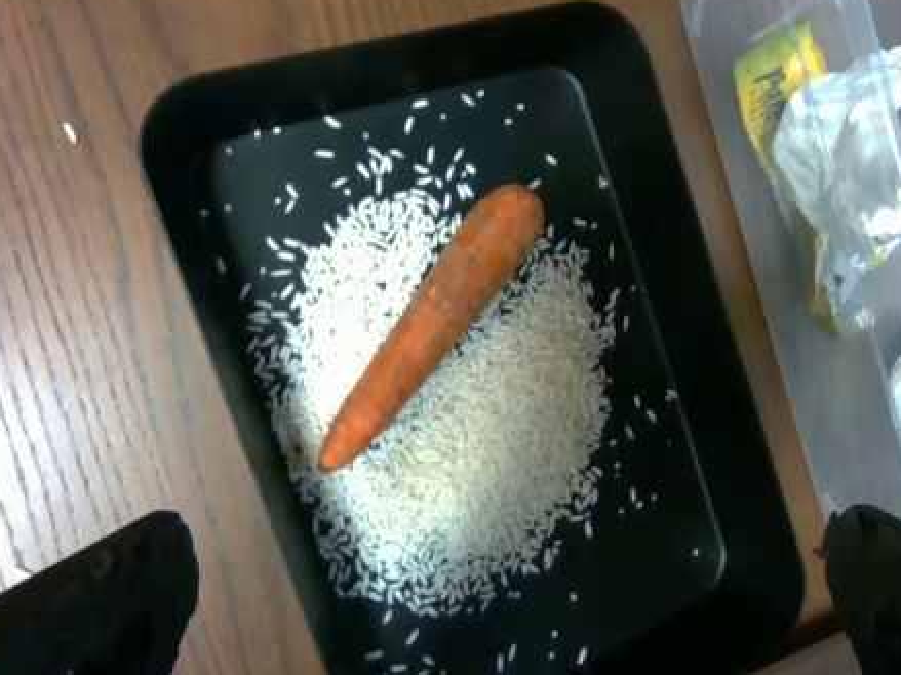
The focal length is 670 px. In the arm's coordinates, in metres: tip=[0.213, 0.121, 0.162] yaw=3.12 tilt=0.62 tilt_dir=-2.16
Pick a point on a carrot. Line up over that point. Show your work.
Carrot: pixel (481, 259)
Where the gripper would land: (348, 422)
Error right in the image ≈ 0.046 m
Error up in the image ≈ 0.061 m
Image right, in the arm's axes = (cos(yaw), sin(yaw)) = (cos(3.12), sin(3.12)) = (-1.000, 0.022)
Image up, in the arm's axes = (-sin(yaw), cos(yaw)) = (-0.022, -1.000)
Move = error right × image right + error up × image up = 0.046 × (-1.000, 0.022) + 0.061 × (-0.022, -1.000) = (-0.047, -0.060) m
Target = tip + move = (0.213, 0.121) + (-0.047, -0.060) = (0.166, 0.061) m
Length of the move = √((-0.047)² + (-0.060)²) = 0.076 m
Already lined up (within 0.02 m)? 0.076 ≥ 0.02, so no
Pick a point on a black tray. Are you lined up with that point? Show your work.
Black tray: pixel (702, 606)
Where the gripper would land: (348, 422)
Error right in the image ≈ 0.161 m
Error up in the image ≈ -0.088 m
Image right, in the arm's axes = (cos(yaw), sin(yaw)) = (cos(3.12), sin(3.12)) = (-1.000, 0.022)
Image up, in the arm's axes = (-sin(yaw), cos(yaw)) = (-0.022, -1.000)
Move = error right × image right + error up × image up = 0.161 × (-1.000, 0.022) + (-0.088) × (-0.022, -1.000) = (-0.159, 0.092) m
Target = tip + move = (0.213, 0.121) + (-0.159, 0.092) = (0.054, 0.213) m
Length of the move = √((-0.159)² + 0.092²) = 0.184 m
Lined up (within 0.02 m)? 0.184 ≥ 0.02, so no
